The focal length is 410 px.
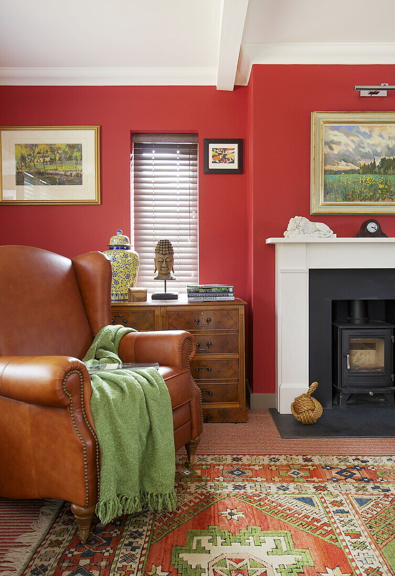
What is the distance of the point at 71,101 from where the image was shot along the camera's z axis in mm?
3355

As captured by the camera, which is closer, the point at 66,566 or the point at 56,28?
the point at 66,566

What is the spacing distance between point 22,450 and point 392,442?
2.05 metres

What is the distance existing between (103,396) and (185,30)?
2.42 metres

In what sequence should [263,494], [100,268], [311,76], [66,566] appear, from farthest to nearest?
[311,76] > [100,268] > [263,494] > [66,566]

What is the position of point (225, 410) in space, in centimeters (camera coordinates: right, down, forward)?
(19, 83, 277)

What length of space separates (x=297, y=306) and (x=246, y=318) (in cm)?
51

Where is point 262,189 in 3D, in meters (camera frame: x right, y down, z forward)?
(0.48, -0.73, 3.04)

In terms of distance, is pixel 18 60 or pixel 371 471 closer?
pixel 371 471

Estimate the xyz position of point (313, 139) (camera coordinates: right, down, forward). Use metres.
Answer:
(0.85, -1.09, 3.01)

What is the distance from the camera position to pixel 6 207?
11.1ft

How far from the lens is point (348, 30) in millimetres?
2754

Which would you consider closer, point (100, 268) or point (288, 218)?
point (100, 268)

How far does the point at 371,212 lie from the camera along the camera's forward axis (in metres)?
3.04

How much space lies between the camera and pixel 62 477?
1.50 m

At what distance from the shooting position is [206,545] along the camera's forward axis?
1513 millimetres

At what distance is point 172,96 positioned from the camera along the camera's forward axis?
132 inches

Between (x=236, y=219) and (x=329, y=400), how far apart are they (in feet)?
5.22

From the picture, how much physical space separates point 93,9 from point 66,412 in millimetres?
2387

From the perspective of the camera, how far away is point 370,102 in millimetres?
3045

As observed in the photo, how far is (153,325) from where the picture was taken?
2.79m

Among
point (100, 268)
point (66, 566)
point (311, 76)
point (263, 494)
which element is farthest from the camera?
point (311, 76)

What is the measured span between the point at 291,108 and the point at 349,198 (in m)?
0.79
